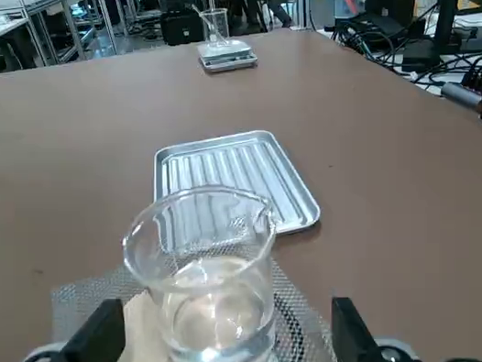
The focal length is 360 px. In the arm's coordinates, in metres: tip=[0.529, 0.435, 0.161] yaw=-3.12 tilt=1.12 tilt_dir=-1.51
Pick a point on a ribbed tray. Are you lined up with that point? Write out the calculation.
Ribbed tray: at (250, 160)
Spot straight below the gripper: (241, 355)
Error right in the picture ≈ -0.003 m
Error up in the picture ≈ 0.372 m
Picture right, in the arm's axes = (cos(yaw), sin(yaw)) = (cos(-3.12), sin(-3.12)) = (-1.000, -0.022)
Picture up, in the arm's axes = (-sin(yaw), cos(yaw)) = (0.022, -1.000)
Move = error right * picture right + error up * picture up = -0.003 * (-1.000, -0.022) + 0.372 * (0.022, -1.000) = (0.011, -0.372) m
Target = tip + move = (0.529, 0.435) + (0.011, -0.372) = (0.540, 0.063) m
Length of the move = sqrt(0.011^2 + (-0.372)^2) = 0.372 m
Lined up (within 0.02 m)? 0.372 >= 0.02, so no
